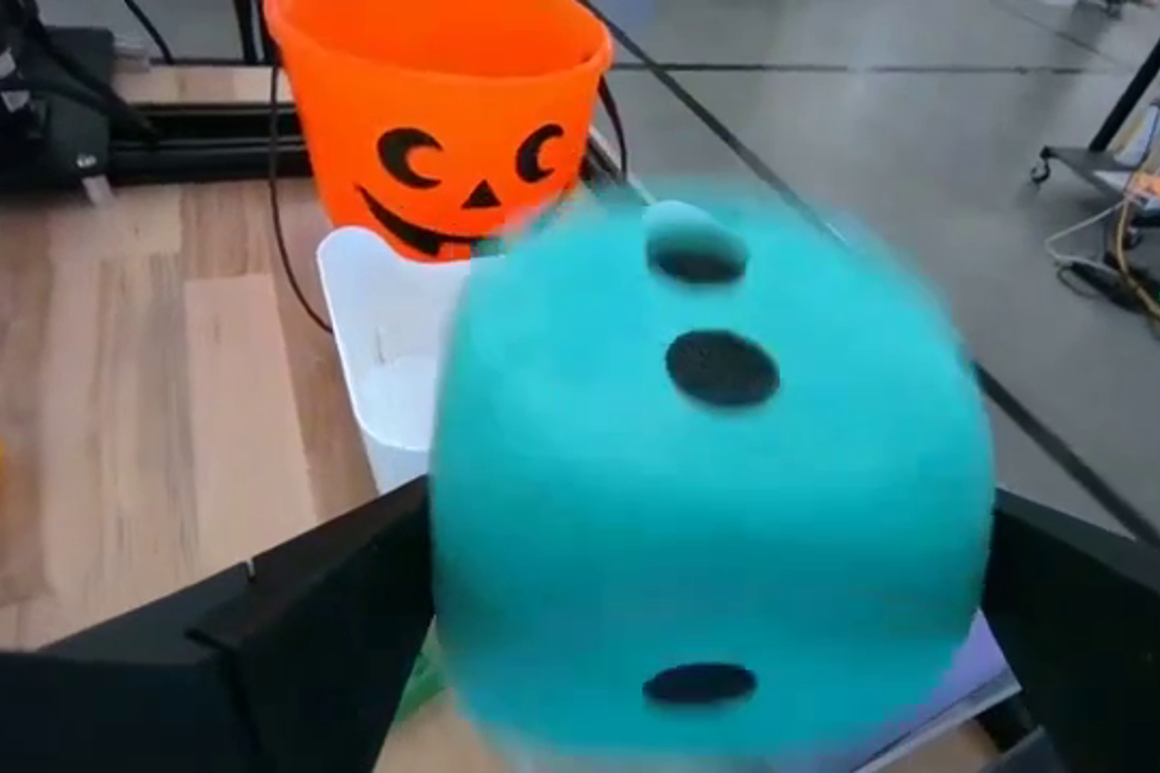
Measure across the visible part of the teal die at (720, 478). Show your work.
Actual span ≈ 6.9 cm
Opposite edges: (432, 478), (991, 478)
Apparent span = 991 - 432 = 559 px
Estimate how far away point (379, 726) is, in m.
0.086
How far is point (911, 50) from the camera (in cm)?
397.0
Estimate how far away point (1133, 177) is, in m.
2.669
